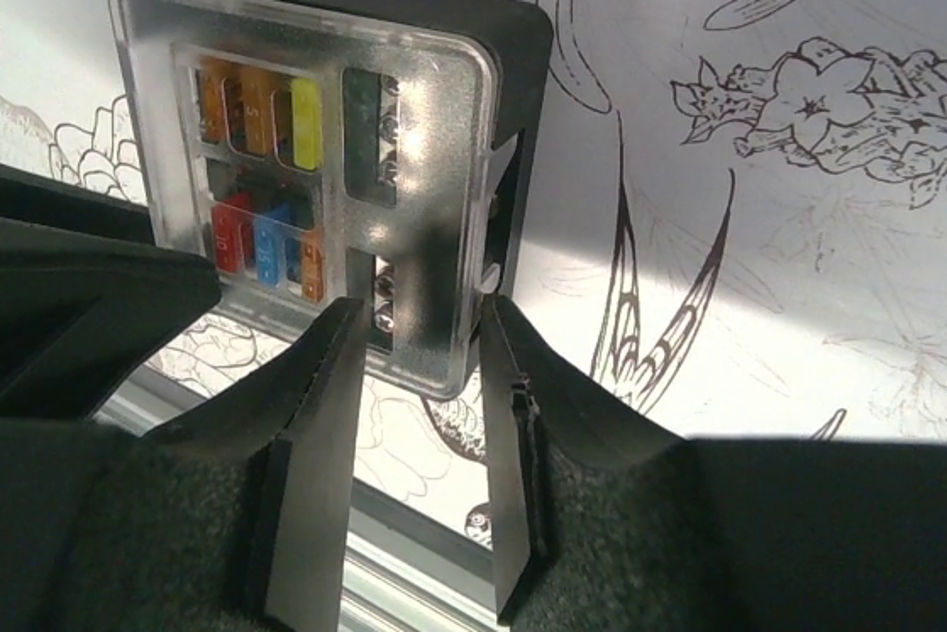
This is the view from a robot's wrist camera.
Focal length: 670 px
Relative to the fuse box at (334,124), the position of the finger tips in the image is lower.
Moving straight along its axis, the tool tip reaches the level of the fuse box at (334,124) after 0.02 m.
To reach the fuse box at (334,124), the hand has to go left.
